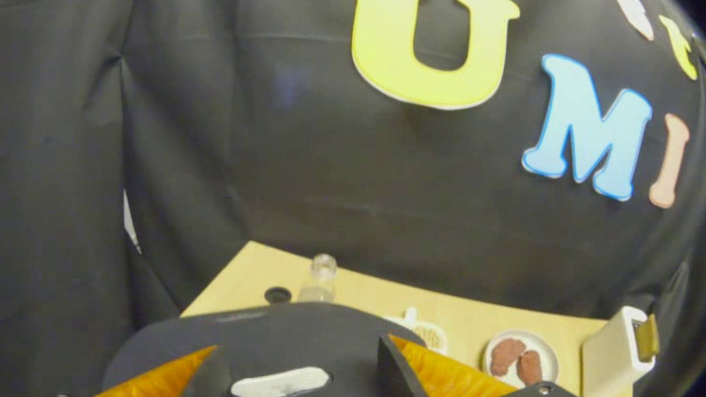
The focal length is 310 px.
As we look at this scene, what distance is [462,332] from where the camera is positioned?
0.573 meters

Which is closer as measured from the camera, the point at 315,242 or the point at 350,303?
the point at 350,303

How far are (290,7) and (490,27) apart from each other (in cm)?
40.3

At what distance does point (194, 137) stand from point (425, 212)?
55.7 centimetres

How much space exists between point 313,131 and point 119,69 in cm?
51.9

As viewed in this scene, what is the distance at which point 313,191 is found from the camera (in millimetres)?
651

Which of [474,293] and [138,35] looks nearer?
[138,35]

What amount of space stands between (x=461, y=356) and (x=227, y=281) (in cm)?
52.7

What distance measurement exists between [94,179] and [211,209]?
1.047 ft

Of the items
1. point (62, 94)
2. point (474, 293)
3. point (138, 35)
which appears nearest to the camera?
point (62, 94)

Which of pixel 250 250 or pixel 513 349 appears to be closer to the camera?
pixel 513 349

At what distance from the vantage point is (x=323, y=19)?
19.64 inches

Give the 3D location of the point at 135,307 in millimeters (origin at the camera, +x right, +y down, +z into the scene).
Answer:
(-682, 398, 720)

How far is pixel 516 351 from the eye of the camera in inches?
20.01

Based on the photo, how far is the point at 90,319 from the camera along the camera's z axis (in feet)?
1.744

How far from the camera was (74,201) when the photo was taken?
475 millimetres

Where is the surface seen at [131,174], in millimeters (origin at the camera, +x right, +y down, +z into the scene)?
(-580, -80, 642)

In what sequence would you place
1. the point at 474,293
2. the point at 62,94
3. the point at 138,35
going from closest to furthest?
the point at 62,94, the point at 138,35, the point at 474,293

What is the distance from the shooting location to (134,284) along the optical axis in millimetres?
721

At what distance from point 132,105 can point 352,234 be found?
0.646 metres

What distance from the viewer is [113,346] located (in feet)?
1.989

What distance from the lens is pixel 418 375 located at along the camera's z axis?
0.346 feet

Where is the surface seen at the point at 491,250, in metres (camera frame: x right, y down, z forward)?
(0.337, 0.136, 0.666)
